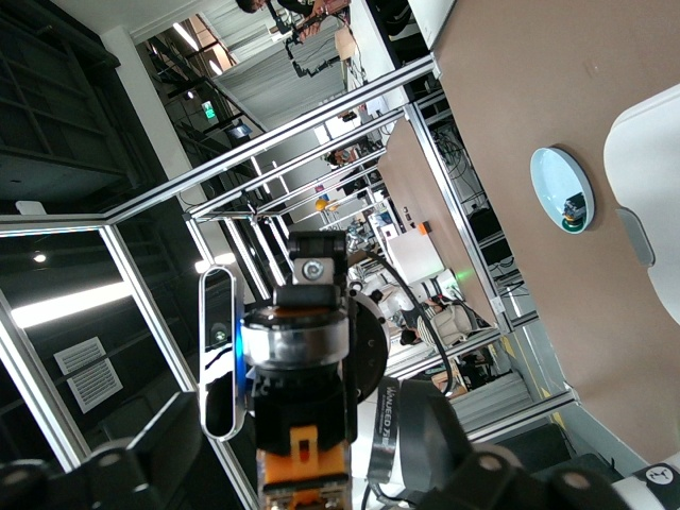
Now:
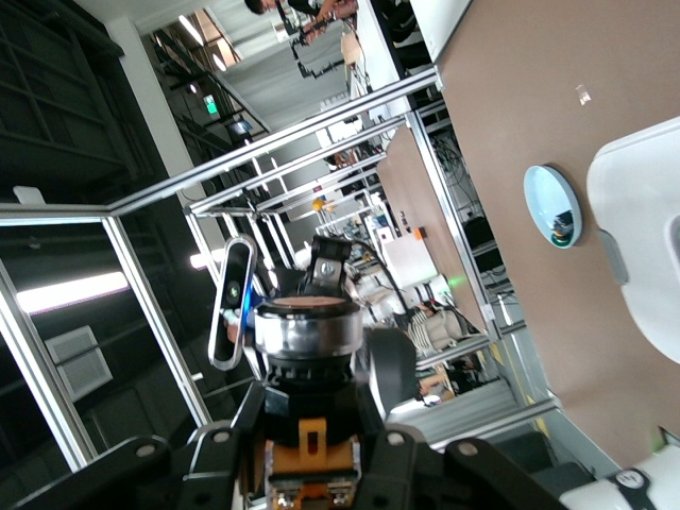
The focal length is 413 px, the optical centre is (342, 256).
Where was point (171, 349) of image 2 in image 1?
[175, 357]
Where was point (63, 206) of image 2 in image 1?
[59, 216]
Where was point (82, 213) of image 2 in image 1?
[77, 222]
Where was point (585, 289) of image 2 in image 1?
[601, 275]
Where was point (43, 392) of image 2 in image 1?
[42, 410]
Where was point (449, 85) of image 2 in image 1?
[447, 71]
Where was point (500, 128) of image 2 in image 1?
[503, 111]
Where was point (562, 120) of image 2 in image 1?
[569, 97]
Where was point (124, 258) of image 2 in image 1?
[123, 267]
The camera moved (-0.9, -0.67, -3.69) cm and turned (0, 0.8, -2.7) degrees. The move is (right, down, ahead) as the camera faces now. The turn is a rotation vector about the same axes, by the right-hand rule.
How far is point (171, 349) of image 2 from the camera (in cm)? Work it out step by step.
Match in image 1: (175, 357)
Lens distortion: small
With the camera's turn undone = (175, 357) rotated by (0, -0.8, 2.7) degrees = (164, 349)
Disparity in x = 164 - 171 = -7 px, too small to triangulate
Estimated depth ≈ 140.8 cm
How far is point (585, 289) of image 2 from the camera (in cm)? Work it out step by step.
Match in image 1: (601, 275)
Lens distortion: small
With the camera's turn undone = (601, 275) rotated by (0, -0.8, 2.7) degrees = (592, 287)
Disparity in x = 592 - 585 = 7 px, too small to triangulate
Estimated depth ≈ 88.3 cm
